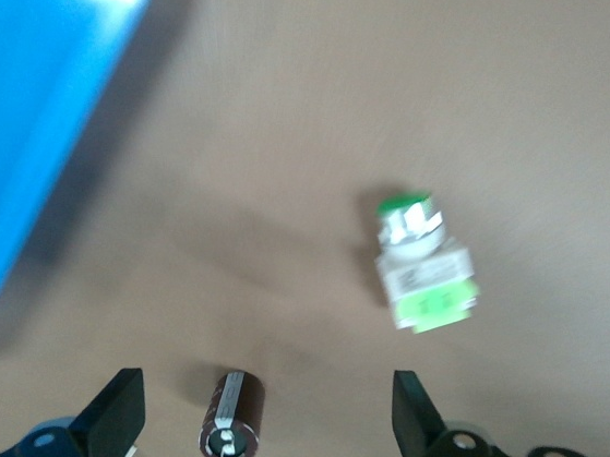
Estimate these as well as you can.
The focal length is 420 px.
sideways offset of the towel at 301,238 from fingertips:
no towel in view
